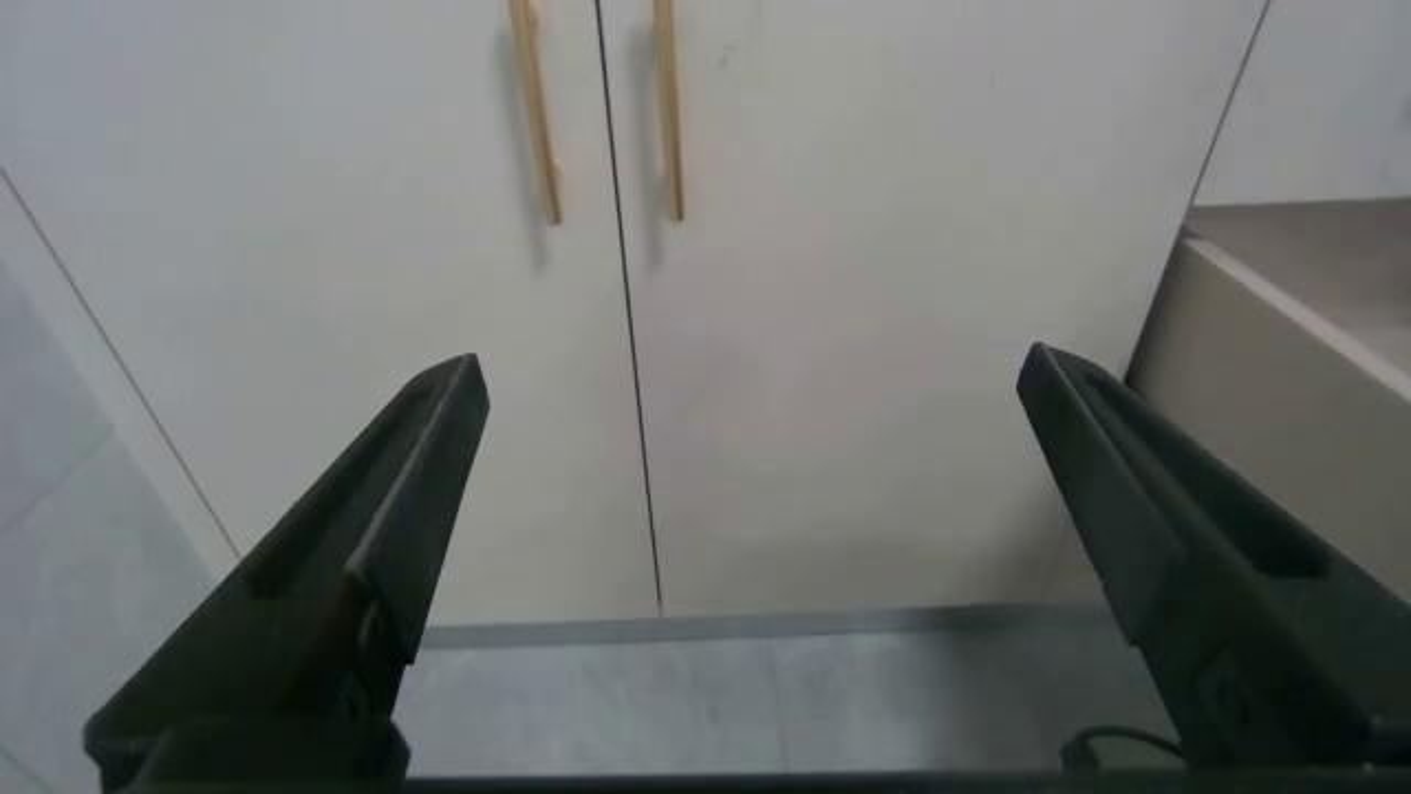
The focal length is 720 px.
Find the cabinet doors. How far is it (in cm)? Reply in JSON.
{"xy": [885, 265], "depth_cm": 52.8}
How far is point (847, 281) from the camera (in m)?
0.535
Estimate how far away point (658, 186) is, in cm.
49.0
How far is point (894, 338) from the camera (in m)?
0.566
